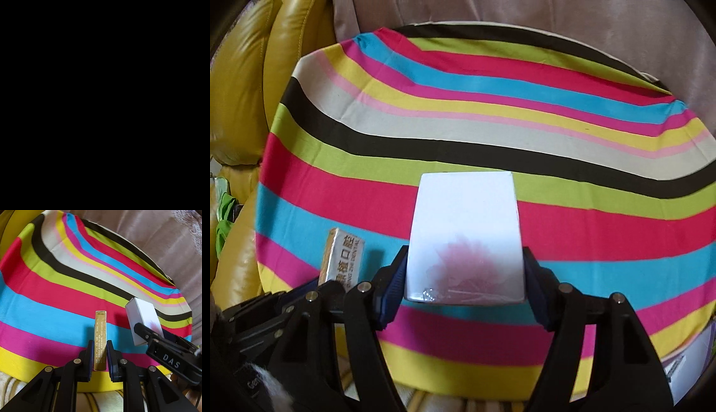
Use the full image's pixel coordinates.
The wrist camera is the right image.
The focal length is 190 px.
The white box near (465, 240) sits 0.102 meters from the camera.
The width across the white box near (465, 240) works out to 0.061 meters.
